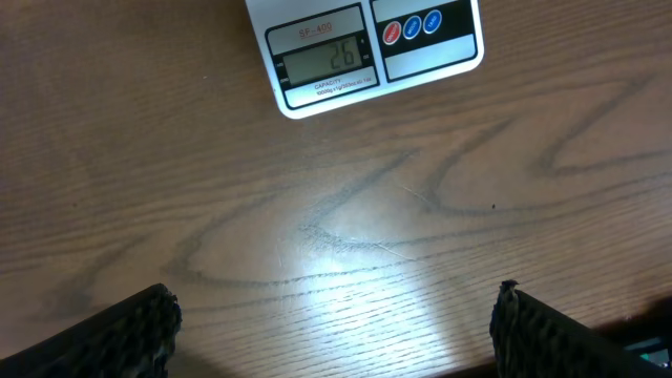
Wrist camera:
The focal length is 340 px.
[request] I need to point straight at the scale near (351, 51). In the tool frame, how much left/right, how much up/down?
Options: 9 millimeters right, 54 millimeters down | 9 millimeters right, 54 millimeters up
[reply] 9 millimeters right, 54 millimeters up
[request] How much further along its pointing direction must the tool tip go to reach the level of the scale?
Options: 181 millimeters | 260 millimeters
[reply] 181 millimeters
